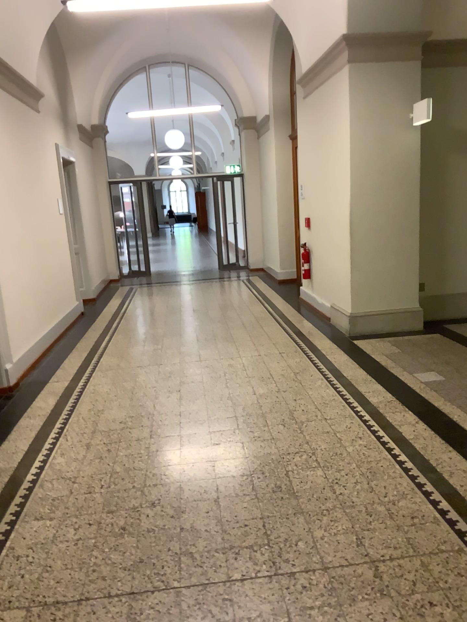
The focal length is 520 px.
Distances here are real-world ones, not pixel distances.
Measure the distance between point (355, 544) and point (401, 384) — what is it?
2.06m

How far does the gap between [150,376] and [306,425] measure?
1714 millimetres

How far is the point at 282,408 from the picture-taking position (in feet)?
12.4

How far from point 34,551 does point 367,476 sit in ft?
5.61

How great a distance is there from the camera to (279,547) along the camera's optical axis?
90.0 inches

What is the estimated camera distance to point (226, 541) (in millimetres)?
2344

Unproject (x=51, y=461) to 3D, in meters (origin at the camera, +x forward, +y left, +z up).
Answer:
(3.20, 1.14, -0.95)

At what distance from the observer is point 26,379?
16.2 feet

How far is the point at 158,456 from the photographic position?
10.4 ft

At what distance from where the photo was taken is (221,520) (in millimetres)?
2506

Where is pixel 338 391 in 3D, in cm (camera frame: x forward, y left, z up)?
(405, -81, -65)

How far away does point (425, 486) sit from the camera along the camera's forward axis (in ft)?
8.72

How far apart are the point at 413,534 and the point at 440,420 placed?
1277 millimetres

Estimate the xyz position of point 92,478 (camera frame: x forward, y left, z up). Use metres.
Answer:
(2.95, 0.81, -0.97)

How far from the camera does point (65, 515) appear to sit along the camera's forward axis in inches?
103

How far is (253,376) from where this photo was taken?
14.7 ft

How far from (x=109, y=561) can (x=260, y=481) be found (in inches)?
35.6
